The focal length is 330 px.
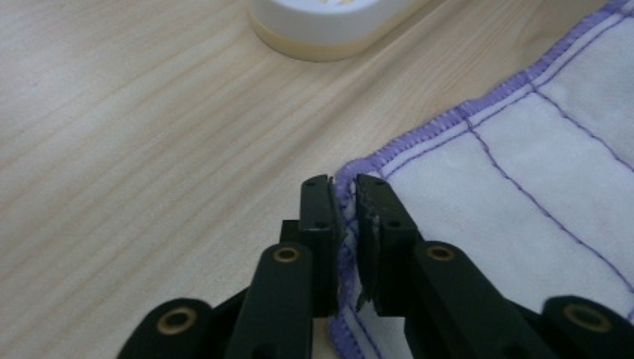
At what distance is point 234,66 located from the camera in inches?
5.68

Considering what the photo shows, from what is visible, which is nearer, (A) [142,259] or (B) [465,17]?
(A) [142,259]

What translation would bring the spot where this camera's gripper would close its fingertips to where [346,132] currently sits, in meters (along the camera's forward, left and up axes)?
(0.018, -0.002, 0.027)

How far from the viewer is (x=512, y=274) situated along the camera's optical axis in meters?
0.092

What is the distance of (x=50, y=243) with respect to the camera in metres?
0.105

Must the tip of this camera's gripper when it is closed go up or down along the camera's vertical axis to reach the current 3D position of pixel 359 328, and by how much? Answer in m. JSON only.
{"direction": "down", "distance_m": 0.031}

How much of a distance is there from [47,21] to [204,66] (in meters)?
0.080

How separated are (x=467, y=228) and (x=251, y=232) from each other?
69 millimetres

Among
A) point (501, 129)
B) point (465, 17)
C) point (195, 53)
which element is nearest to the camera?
point (501, 129)

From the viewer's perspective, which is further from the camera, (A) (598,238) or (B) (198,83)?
(B) (198,83)

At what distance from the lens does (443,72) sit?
0.489 feet

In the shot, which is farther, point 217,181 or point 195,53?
point 195,53

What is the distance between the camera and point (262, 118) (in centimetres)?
13.2

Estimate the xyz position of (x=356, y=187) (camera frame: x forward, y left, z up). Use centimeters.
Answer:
(9.7, -1.2, -0.2)

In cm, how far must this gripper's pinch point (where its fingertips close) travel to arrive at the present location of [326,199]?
2.9

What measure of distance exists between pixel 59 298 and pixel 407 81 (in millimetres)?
151

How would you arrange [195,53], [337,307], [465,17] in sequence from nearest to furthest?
[337,307]
[195,53]
[465,17]

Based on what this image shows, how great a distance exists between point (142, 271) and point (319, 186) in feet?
0.207

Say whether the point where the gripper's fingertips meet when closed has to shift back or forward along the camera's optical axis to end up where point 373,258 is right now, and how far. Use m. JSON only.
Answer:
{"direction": "back", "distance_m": 0.035}

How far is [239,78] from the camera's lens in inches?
5.57

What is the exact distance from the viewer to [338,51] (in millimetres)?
144

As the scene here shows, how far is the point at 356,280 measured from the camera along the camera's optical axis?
0.293 ft

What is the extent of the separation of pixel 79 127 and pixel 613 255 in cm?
19.1

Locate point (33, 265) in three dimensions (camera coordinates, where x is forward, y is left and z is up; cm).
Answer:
(10.1, 8.9, -2.7)

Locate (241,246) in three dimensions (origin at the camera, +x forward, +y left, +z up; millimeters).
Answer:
(108, 25, -22)

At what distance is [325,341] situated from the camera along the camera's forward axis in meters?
0.082

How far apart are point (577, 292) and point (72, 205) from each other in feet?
0.528
